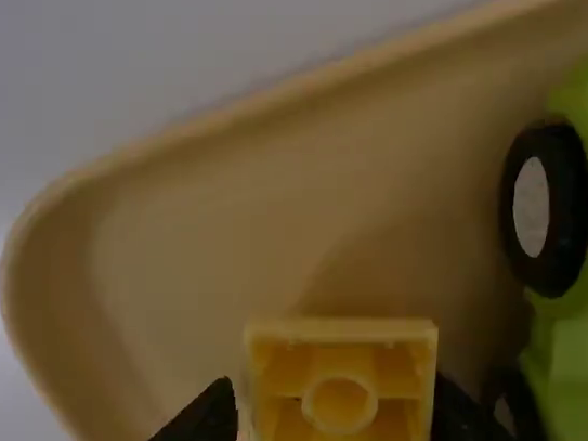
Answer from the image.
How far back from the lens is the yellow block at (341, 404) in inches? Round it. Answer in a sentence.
It's about 3 inches away.
